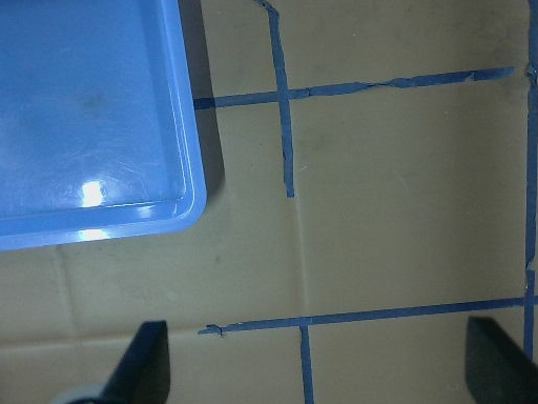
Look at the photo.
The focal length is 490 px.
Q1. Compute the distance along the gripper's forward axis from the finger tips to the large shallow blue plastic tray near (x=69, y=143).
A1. 12.7 in

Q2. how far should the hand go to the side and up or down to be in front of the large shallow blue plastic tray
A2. 8.5 in left, then 1.3 in up

